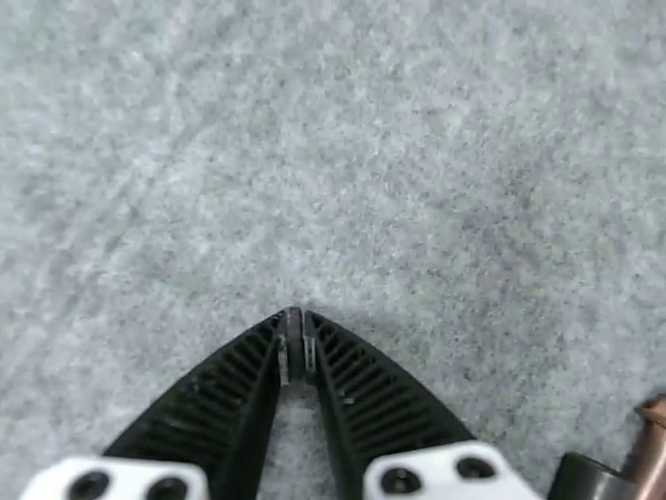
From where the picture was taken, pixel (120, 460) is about 7.4 cm away.
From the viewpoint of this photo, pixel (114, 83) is 11.8 cm away.
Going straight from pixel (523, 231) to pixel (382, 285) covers 4.5 cm.
